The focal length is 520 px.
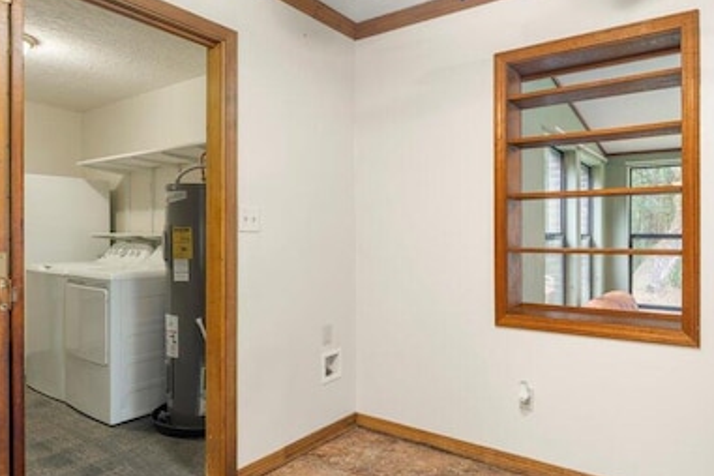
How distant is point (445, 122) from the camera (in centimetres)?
275

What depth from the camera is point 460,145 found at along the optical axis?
106 inches

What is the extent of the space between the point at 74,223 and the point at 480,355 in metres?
3.58

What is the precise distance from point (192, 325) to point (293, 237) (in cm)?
90

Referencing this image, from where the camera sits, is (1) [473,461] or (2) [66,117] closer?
(1) [473,461]

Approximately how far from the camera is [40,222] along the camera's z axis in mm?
4318

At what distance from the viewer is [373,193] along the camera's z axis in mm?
3031

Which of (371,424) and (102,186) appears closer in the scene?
(371,424)

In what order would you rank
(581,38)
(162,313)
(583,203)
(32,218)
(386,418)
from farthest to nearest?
(583,203)
(32,218)
(162,313)
(386,418)
(581,38)

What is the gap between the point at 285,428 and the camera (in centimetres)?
260

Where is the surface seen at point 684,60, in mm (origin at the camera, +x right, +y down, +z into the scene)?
(1324, -704, 2053)

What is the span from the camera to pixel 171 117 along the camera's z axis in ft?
13.8

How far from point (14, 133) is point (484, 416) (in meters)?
2.21

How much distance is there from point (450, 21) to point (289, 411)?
7.09ft

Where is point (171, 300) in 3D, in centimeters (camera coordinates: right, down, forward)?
(-109, 39, 317)

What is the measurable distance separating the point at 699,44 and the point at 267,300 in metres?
2.15

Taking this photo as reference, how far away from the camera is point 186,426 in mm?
2989

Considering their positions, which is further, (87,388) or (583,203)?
(583,203)

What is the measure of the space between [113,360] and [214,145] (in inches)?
63.8

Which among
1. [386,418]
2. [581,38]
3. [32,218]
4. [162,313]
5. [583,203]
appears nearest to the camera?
[581,38]

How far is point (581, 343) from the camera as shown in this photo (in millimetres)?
2256

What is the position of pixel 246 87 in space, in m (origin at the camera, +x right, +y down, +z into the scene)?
(-0.49, -0.67, 2.48)

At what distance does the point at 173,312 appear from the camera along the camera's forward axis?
3148 millimetres
